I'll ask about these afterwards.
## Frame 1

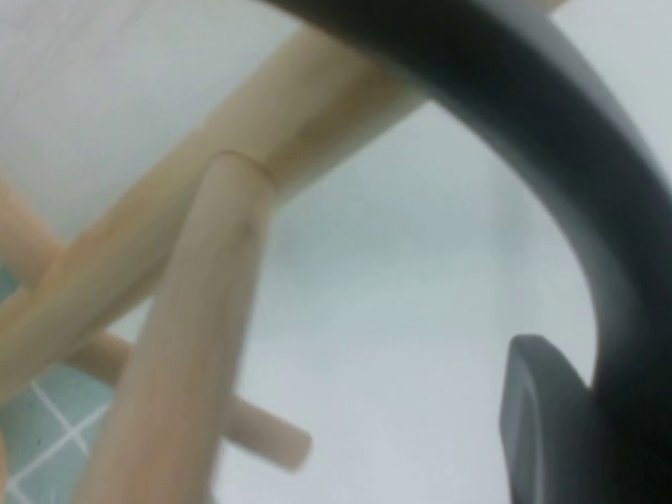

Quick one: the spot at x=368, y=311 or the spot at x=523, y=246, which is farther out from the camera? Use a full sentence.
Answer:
Comparing how far the spot at x=523, y=246 and the spot at x=368, y=311 are from the camera, the farther is the spot at x=368, y=311.
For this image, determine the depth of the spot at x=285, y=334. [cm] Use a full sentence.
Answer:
The camera sees the spot at x=285, y=334 at a depth of 35.6 centimetres.
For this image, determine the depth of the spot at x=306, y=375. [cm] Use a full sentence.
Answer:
From where the picture was taken, the spot at x=306, y=375 is about 36.4 centimetres away.
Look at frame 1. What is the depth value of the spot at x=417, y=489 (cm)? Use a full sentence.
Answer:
The image puts the spot at x=417, y=489 at a depth of 36.9 centimetres.
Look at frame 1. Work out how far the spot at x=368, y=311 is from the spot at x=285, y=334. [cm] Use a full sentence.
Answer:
Measured in 3D, the distance from the spot at x=368, y=311 to the spot at x=285, y=334 is 5.1 centimetres.
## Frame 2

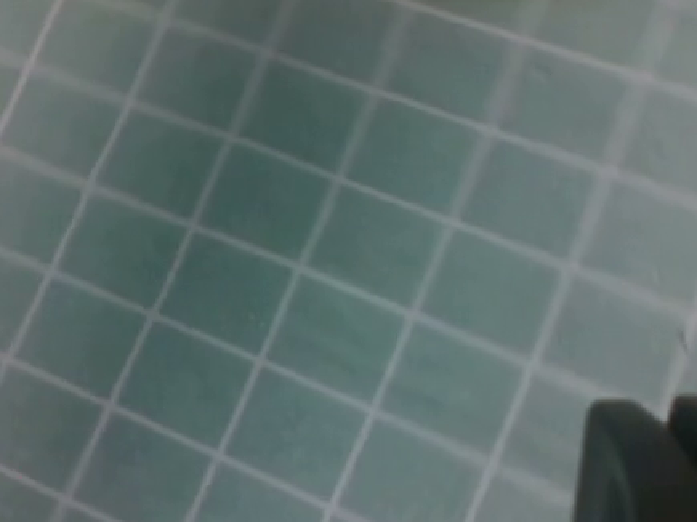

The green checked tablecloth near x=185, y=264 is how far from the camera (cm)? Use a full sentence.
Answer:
The green checked tablecloth near x=185, y=264 has a depth from the camera of 40.0 centimetres.
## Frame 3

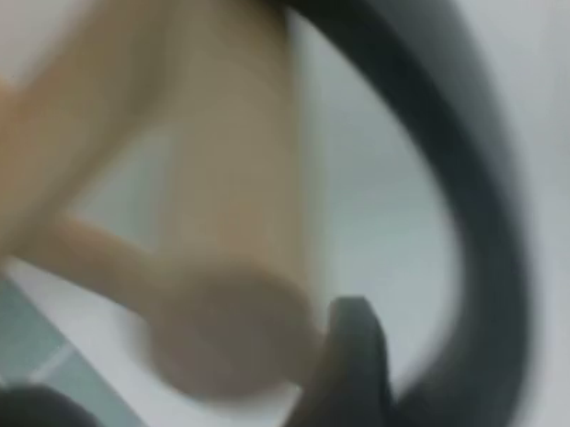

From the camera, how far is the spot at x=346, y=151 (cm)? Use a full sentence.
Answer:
Along the camera's viewing axis, the spot at x=346, y=151 is 31.9 centimetres out.
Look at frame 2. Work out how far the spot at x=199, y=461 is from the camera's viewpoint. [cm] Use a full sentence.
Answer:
In camera coordinates, the spot at x=199, y=461 has a depth of 37.9 centimetres.
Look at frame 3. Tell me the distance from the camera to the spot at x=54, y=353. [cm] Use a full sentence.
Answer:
By my estimate, the spot at x=54, y=353 is 40.1 centimetres from the camera.
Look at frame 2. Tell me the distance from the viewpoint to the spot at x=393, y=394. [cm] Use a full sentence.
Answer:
The distance between the lens and the spot at x=393, y=394 is 38.2 centimetres.
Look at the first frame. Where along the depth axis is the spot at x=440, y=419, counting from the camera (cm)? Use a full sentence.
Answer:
The spot at x=440, y=419 is at a depth of 34.2 centimetres.
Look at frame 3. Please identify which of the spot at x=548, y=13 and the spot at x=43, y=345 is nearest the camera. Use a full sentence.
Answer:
Of the spot at x=548, y=13 and the spot at x=43, y=345, nearest the camera position is the spot at x=548, y=13.
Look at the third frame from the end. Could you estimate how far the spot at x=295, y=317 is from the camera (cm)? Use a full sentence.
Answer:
The spot at x=295, y=317 appears at a camera distance of 34.9 centimetres.
